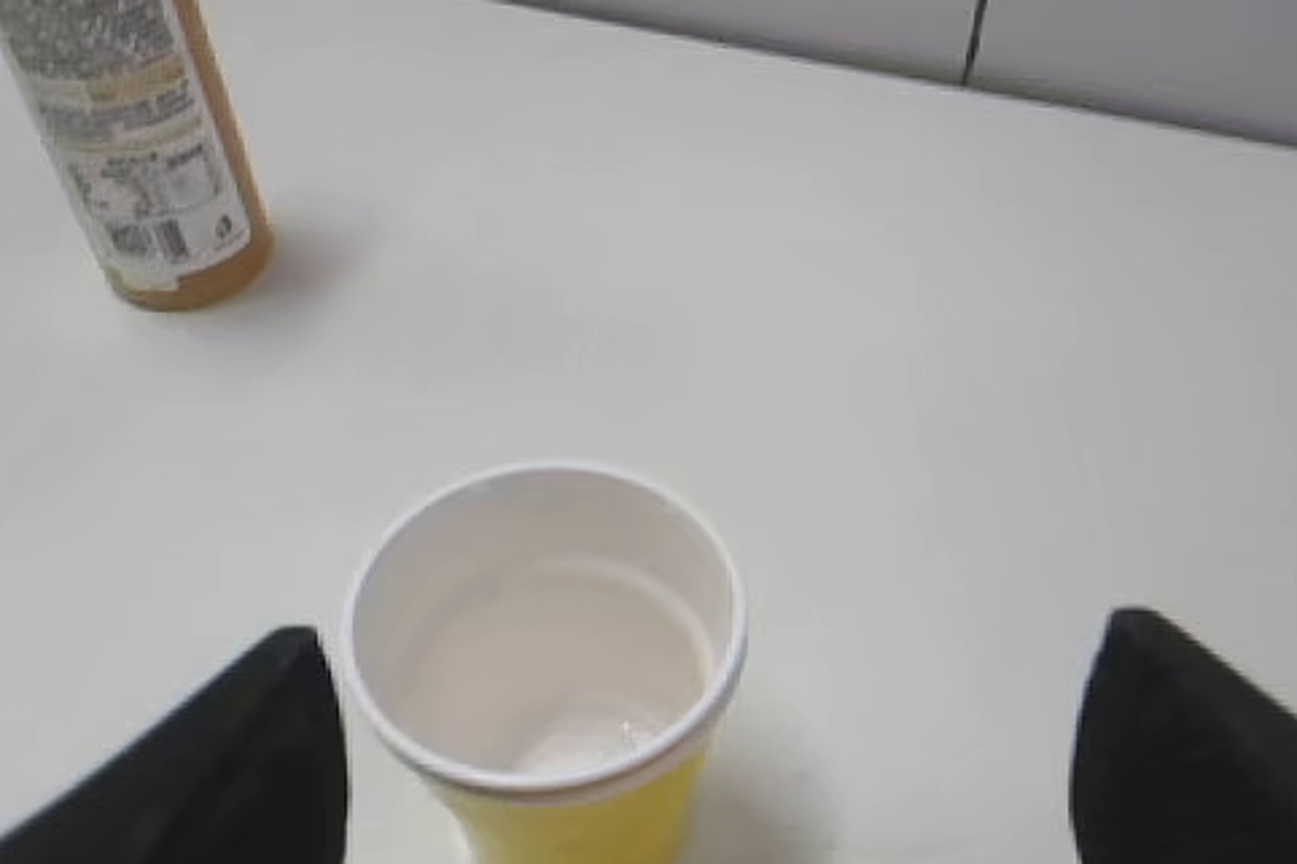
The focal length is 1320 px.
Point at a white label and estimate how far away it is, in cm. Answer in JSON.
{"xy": [90, 28], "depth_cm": 33.1}
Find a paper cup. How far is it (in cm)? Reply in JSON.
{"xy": [544, 625], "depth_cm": 28.9}
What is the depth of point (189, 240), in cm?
38.4
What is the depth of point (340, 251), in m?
0.417
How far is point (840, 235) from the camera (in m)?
0.426
